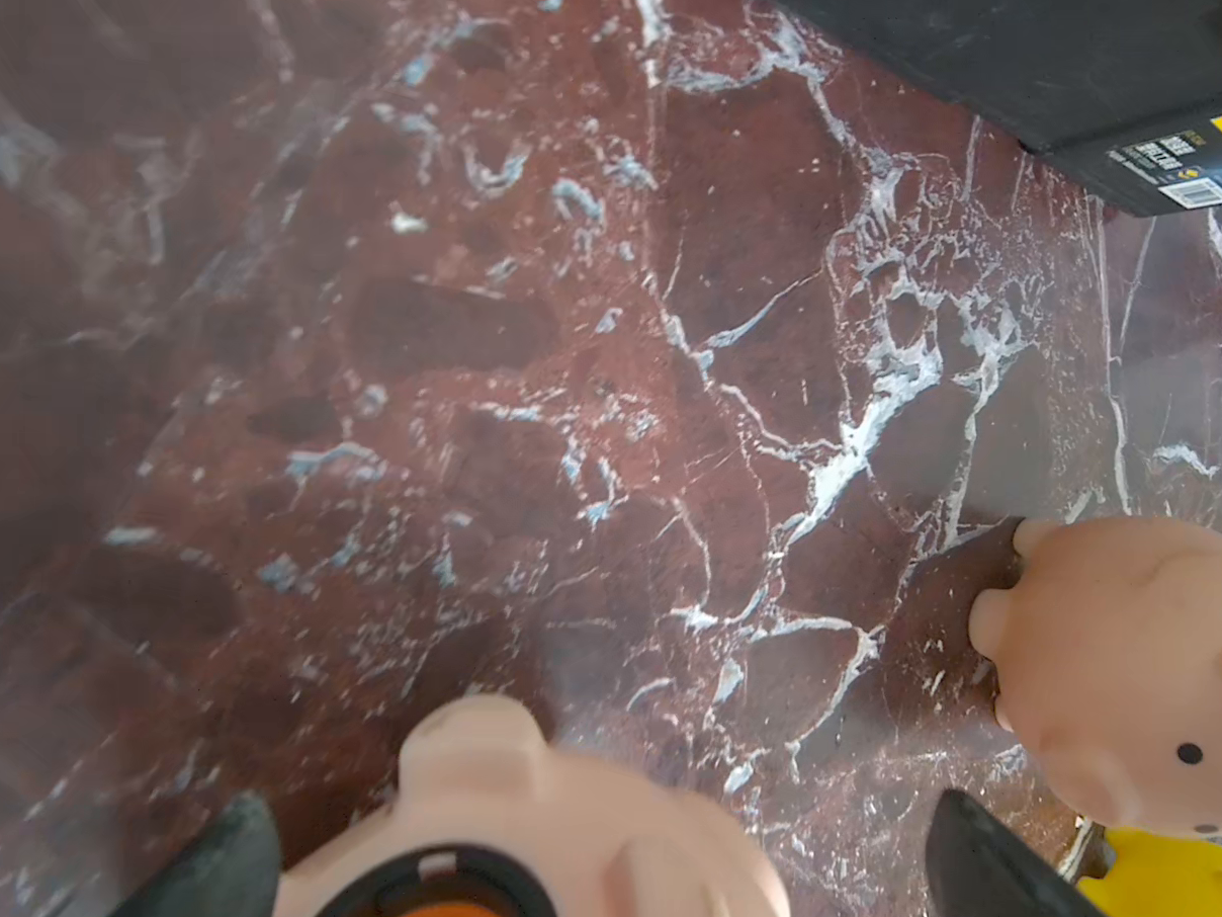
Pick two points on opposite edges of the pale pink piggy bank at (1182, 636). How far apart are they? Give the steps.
Physical size ≈ 10.8 cm
Edge pixels: (1140, 828), (1206, 530)
Apparent size = sqrt((1206 - 1140)^2 + (828 - 530)^2) = 305 px
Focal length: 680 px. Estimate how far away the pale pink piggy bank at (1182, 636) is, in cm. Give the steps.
Distance from the camera = focal length * physical size / apparent size = 680 * 10.8 / 305 = 24.1 cm
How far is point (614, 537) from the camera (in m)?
0.19
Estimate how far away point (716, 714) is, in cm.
21.8
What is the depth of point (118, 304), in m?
0.13
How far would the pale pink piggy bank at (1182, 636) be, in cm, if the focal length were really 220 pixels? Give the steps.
Distance from the camera = focal length * physical size / apparent size = 220 * 10.8 / 305 = 7.8 cm
